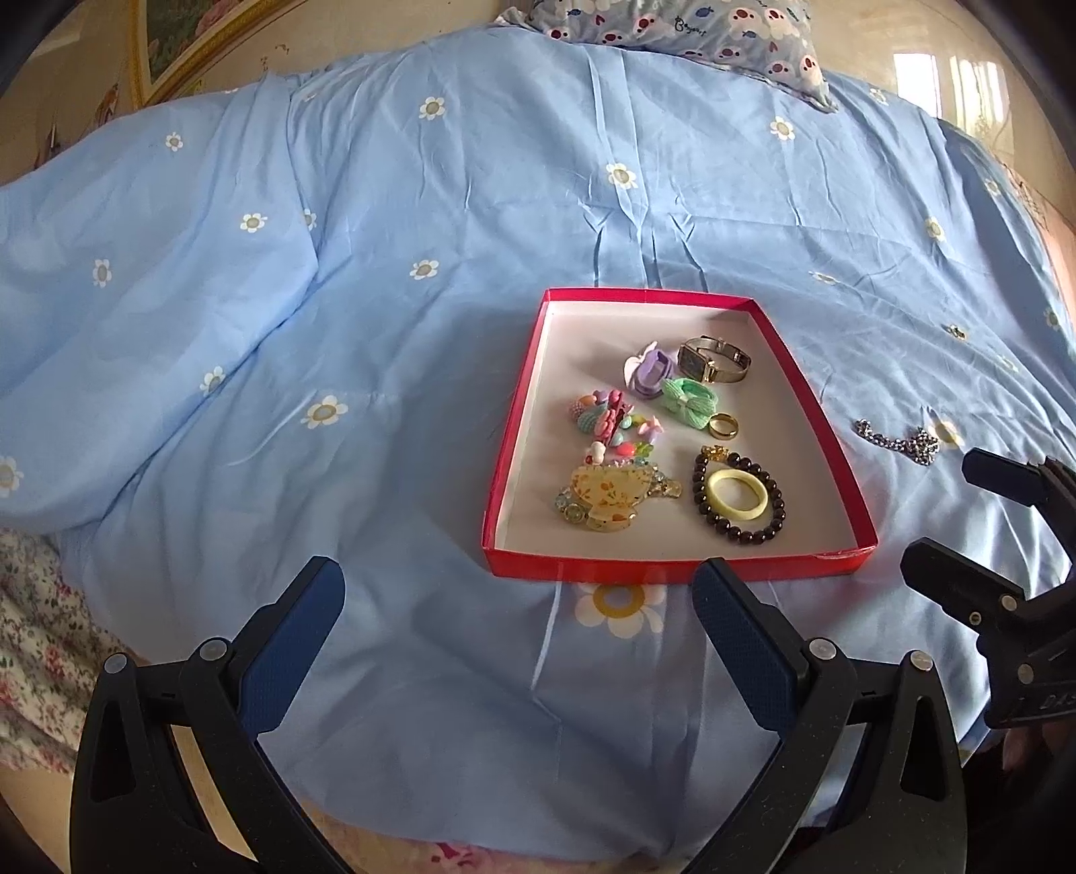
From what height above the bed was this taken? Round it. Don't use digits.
twenty-one centimetres
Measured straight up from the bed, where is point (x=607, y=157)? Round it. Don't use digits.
thirteen centimetres
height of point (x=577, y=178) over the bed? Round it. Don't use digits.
ten centimetres
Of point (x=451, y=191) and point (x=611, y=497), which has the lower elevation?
point (x=611, y=497)
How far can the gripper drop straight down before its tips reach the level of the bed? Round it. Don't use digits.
ten centimetres
